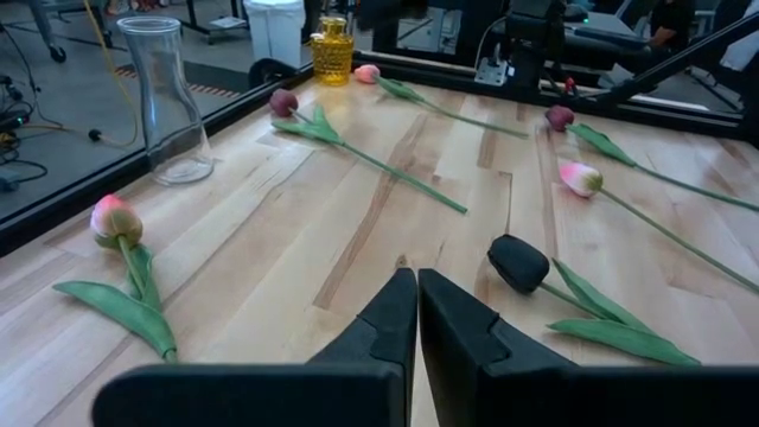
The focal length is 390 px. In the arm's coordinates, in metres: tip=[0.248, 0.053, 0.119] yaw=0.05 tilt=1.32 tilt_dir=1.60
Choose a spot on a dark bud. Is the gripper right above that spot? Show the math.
Dark bud: pixel (517, 260)
Spot straight below the gripper: below the picture
Gap right in the picture: about 0.097 m
Gap up in the picture: about 0.136 m
Picture right, in the arm's axes = (cos(yaw), sin(yaw)) = (cos(0.05), sin(0.05)) = (0.999, 0.050)
Picture up, in the arm's axes = (-sin(yaw), cos(yaw)) = (-0.050, 0.999)
Move = gap right * picture right + gap up * picture up = 0.097 * (0.999, 0.050) + 0.136 * (-0.050, 0.999) = (0.090, 0.141) m
Target = tip + move = (0.248, 0.053) + (0.090, 0.141) = (0.338, 0.194) m
Distance to move = sqrt(0.090^2 + 0.141^2) = 0.167 m
Lined up (within 0.02 m)? 0.167 >= 0.02, so no
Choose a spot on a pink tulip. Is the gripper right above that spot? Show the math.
Pink tulip: pixel (581, 177)
Spot straight below the gripper: below the picture
Gap right in the picture: about 0.211 m
Gap up in the picture: about 0.284 m
Picture right, in the arm's axes = (cos(yaw), sin(yaw)) = (cos(0.05), sin(0.05)) = (0.999, 0.050)
Picture up, in the arm's axes = (-sin(yaw), cos(yaw)) = (-0.050, 0.999)
Move = gap right * picture right + gap up * picture up = 0.211 * (0.999, 0.050) + 0.284 * (-0.050, 0.999) = (0.197, 0.294) m
Target = tip + move = (0.248, 0.053) + (0.197, 0.294) = (0.445, 0.347) m
Distance to move = sqrt(0.197^2 + 0.294^2) = 0.354 m
Lined up (within 0.02 m)? 0.354 >= 0.02, so no
